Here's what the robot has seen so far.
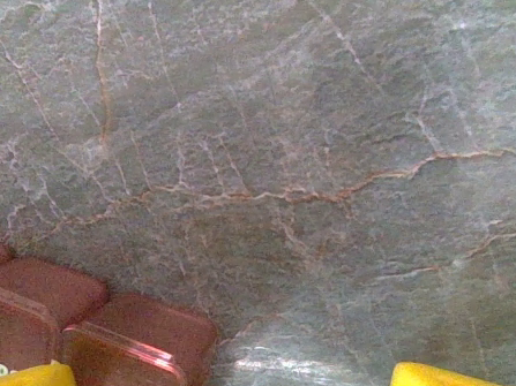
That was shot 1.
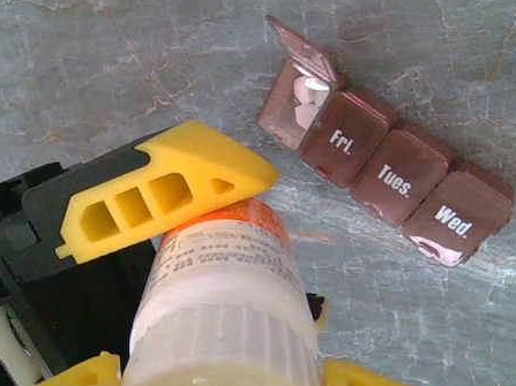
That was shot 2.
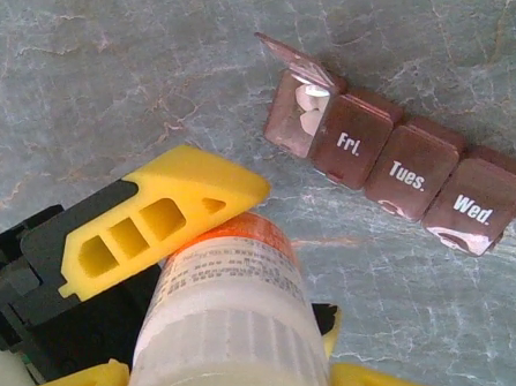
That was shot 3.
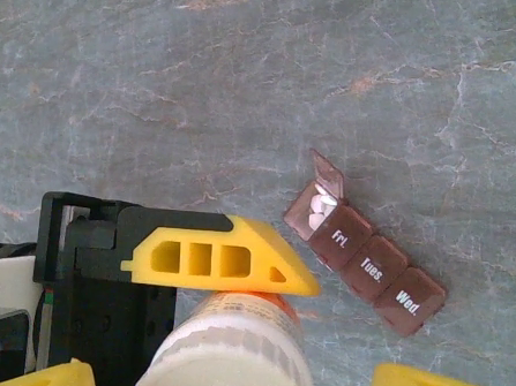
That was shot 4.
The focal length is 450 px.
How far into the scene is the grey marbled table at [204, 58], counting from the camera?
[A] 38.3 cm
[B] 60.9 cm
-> [A]
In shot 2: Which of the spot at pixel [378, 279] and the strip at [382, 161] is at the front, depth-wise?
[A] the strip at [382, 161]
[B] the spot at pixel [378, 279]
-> [A]
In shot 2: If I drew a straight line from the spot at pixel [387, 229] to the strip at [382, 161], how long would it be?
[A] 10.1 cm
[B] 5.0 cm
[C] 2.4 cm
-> [B]
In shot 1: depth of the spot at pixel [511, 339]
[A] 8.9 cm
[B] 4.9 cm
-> [A]
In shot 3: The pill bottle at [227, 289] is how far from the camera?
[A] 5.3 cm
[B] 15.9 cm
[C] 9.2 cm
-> [C]
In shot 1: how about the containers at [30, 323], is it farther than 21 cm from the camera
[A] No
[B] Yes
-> [A]
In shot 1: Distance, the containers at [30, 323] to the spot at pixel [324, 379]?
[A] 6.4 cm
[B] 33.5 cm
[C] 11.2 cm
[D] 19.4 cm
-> [A]
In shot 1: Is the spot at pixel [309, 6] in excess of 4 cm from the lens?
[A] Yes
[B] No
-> [A]
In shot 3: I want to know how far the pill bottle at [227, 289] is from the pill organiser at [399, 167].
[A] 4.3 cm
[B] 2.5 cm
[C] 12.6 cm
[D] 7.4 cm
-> [C]
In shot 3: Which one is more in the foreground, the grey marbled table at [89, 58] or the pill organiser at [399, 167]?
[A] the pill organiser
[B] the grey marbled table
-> [A]
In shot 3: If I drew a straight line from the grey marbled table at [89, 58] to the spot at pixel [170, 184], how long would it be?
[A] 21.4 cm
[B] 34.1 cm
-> [A]
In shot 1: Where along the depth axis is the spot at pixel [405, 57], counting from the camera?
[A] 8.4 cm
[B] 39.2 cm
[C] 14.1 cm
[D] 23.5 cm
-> [A]
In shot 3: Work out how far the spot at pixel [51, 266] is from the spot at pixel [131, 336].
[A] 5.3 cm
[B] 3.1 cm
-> [A]
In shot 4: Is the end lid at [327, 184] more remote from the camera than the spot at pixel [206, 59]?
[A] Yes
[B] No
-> [B]
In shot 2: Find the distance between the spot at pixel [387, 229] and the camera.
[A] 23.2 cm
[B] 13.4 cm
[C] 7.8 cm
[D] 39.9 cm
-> [A]
